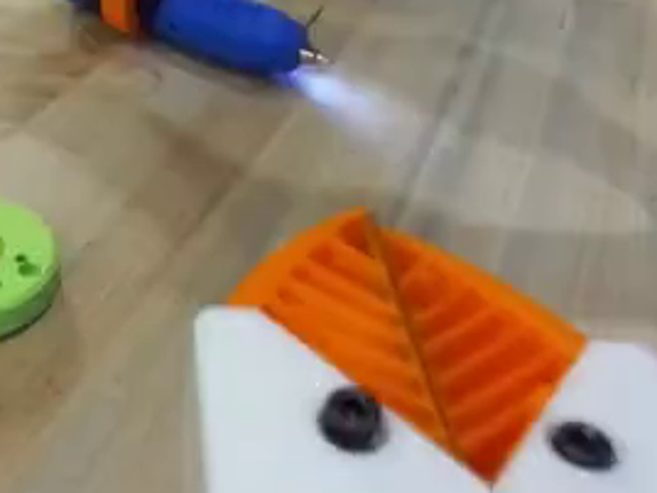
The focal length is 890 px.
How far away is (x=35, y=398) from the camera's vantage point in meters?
0.356

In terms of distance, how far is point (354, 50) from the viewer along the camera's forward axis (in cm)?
65.3

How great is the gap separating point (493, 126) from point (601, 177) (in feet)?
0.234

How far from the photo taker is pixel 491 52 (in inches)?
26.68

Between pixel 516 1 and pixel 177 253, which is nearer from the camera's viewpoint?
pixel 177 253

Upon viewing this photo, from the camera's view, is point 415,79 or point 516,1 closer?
point 415,79

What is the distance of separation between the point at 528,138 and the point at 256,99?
0.557 feet

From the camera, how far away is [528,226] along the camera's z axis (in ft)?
1.672

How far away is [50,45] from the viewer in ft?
1.970

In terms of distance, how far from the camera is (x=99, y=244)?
1.443ft

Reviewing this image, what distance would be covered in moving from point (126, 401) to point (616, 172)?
34.0 centimetres

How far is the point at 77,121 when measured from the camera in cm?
52.7

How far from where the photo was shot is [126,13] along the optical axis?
59.9cm

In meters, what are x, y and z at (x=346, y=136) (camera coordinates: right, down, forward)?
(0.010, -0.068, 0.558)

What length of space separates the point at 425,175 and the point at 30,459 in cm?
29.1

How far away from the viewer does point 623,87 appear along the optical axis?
0.661 metres

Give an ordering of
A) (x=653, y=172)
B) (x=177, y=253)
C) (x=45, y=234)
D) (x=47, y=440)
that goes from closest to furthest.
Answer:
(x=47, y=440) → (x=45, y=234) → (x=177, y=253) → (x=653, y=172)

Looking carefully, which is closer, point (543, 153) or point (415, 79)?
point (543, 153)

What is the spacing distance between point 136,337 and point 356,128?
0.232 meters

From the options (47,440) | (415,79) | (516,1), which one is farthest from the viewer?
(516,1)

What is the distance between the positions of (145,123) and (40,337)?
0.192 meters

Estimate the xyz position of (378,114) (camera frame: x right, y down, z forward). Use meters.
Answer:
(0.031, -0.085, 0.586)

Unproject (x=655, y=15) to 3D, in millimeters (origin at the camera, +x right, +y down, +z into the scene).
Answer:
(256, -186, 772)
